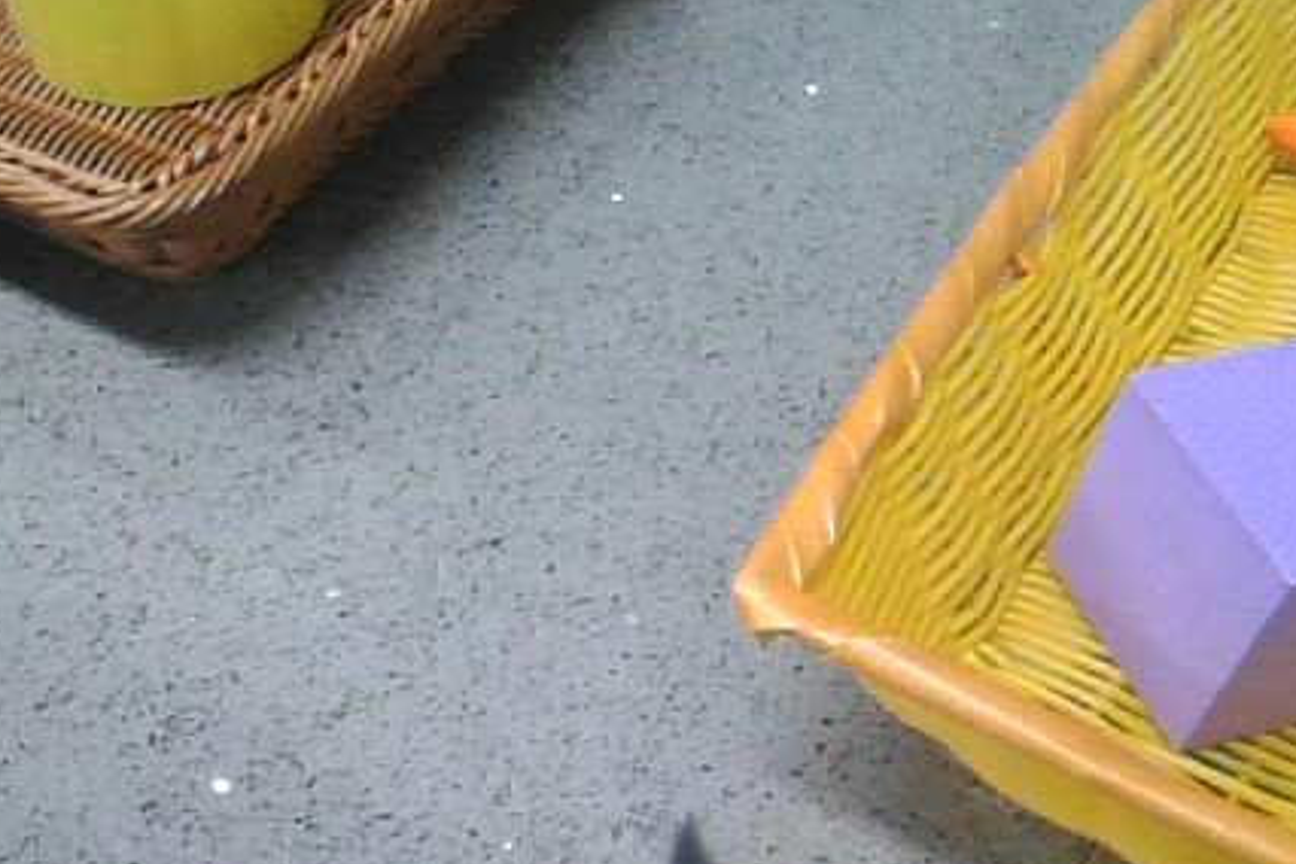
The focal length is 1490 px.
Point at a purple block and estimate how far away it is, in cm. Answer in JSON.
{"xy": [1233, 543], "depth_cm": 29.8}
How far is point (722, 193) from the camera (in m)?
0.49
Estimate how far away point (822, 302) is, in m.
0.45
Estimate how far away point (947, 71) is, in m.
0.52
